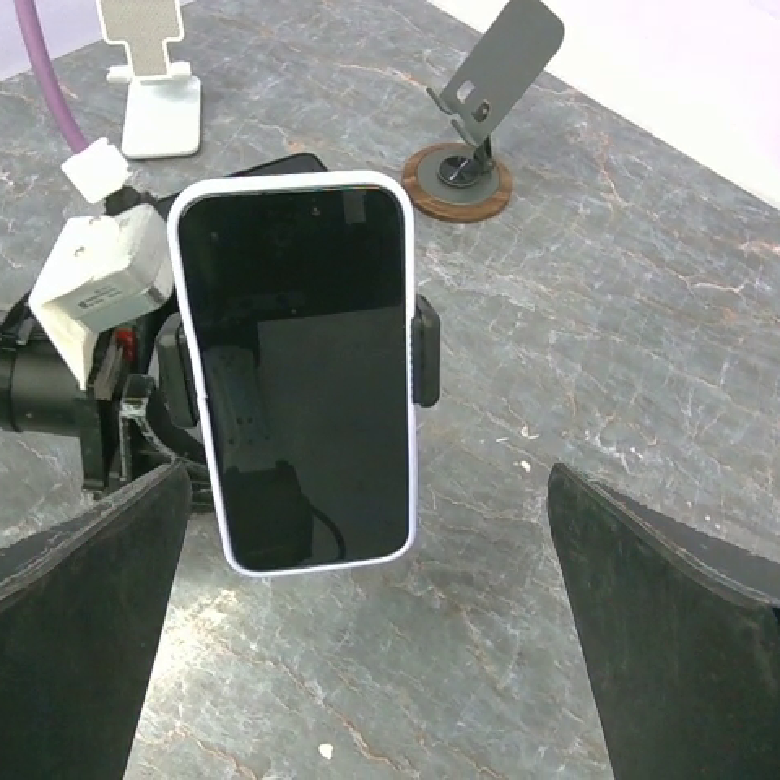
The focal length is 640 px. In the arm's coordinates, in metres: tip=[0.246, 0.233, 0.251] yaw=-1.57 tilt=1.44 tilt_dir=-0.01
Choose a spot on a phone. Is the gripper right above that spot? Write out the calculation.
Phone: at (294, 374)
Spot straight below the gripper: (359, 664)
Gap right in the image ~ -0.023 m
Gap up in the image ~ 0.058 m
Image right, in the arm's axes = (cos(yaw), sin(yaw)) = (cos(-1.57), sin(-1.57)) = (0.001, -1.000)
Image up, in the arm's axes = (-sin(yaw), cos(yaw)) = (1.000, 0.001)
Move = gap right * image right + gap up * image up = -0.023 * (0.001, -1.000) + 0.058 * (1.000, 0.001) = (0.058, 0.023) m
Target = tip + move = (0.246, 0.233) + (0.058, 0.023) = (0.304, 0.256) m
Distance to move = sqrt(0.058**2 + 0.023**2) = 0.062 m
Lined up (within 0.02 m)? 0.062 >= 0.02, so no
